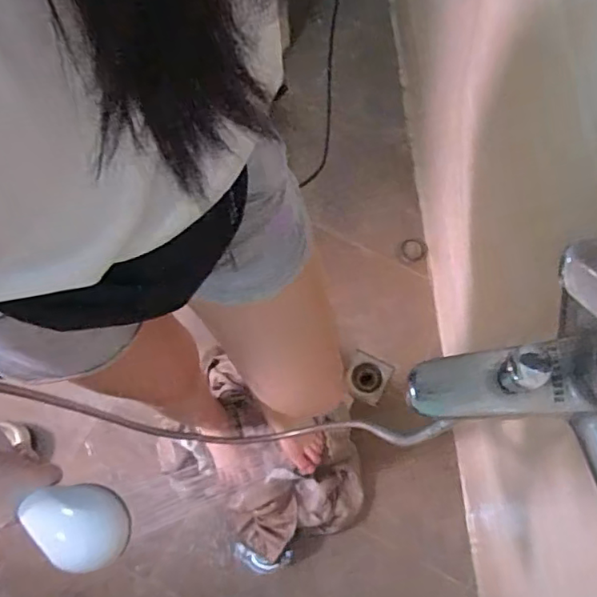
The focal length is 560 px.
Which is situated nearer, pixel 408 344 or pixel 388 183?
pixel 408 344

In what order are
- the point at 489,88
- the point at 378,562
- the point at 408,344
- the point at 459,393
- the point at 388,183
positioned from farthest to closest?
the point at 388,183, the point at 408,344, the point at 378,562, the point at 489,88, the point at 459,393

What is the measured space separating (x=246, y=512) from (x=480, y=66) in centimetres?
90.5

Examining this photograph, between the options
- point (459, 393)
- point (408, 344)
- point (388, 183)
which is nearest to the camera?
point (459, 393)

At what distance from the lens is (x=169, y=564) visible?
1131mm

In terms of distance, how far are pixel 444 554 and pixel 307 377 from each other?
634 millimetres

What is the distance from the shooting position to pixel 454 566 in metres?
1.015

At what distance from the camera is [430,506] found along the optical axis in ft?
3.578

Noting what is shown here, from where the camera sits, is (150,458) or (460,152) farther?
(150,458)

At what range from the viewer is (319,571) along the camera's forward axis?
40.99 inches

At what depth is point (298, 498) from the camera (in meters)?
1.118

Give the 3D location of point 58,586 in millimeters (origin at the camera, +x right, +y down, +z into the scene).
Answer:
(-478, 580, 1119)

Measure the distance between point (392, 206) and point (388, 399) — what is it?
48.6 centimetres

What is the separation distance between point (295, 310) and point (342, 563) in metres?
0.647

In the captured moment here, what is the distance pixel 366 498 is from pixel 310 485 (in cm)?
11.9

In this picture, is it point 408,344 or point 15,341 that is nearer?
point 15,341

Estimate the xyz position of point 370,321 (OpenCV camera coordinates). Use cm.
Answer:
(17.6, 5.7, 132.3)

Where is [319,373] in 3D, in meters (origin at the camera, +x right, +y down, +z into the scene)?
(0.027, 0.088, 0.647)

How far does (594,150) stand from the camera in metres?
0.418

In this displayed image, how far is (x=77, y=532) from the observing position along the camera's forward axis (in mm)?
529

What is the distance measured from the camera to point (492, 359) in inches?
11.41

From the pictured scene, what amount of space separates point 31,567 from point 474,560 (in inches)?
35.43

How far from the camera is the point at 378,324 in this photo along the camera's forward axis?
4.326ft
